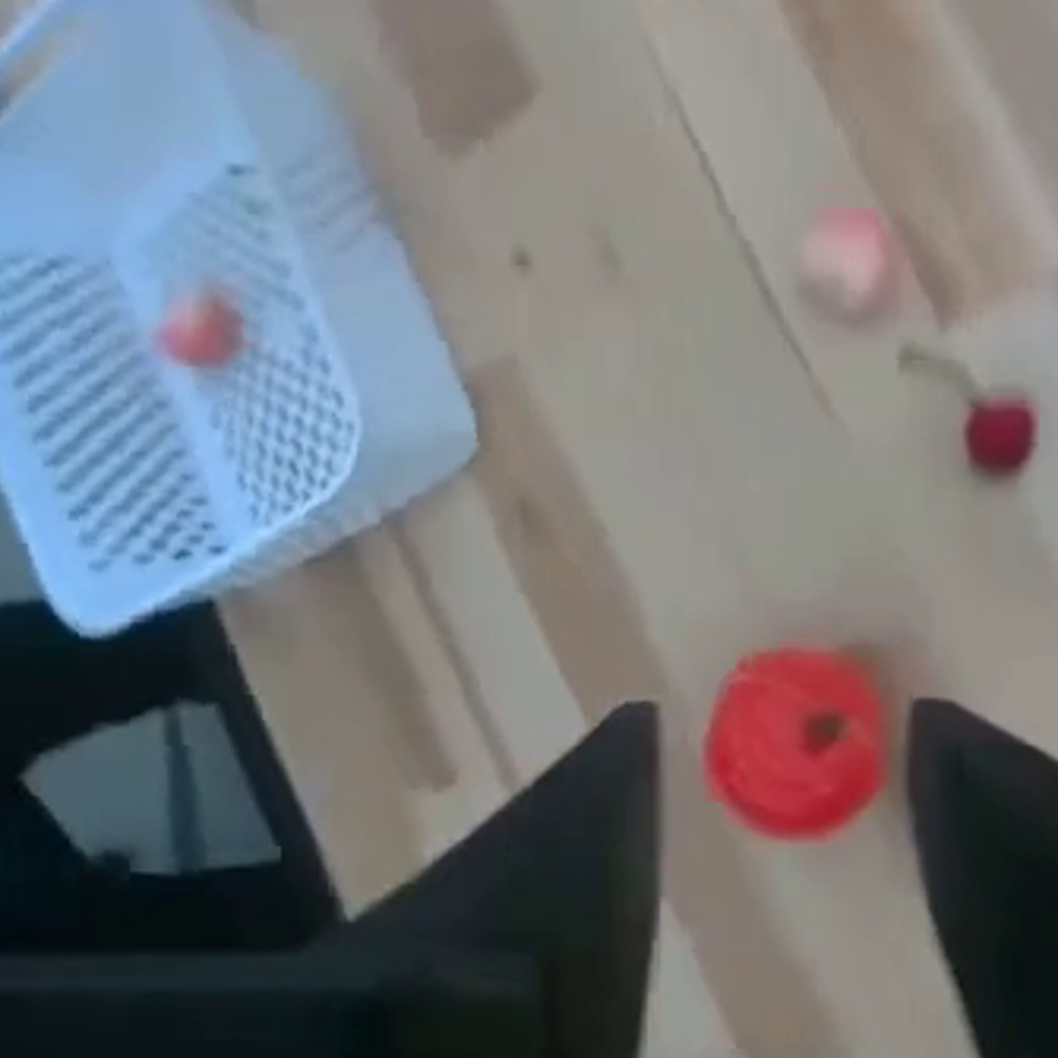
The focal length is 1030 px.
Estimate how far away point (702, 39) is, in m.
0.347
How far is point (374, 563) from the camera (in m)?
0.413
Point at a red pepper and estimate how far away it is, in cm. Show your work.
Position in the image: (787, 746)
Endpoints: (797, 649), (797, 838)
Size in the image = 838 - 649 = 189 px
Actual size: about 5.9 cm
Depth = focal length * actual size / size in the image = 1030 * 5.9 / 189 = 32.2 cm
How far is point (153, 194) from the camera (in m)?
0.424
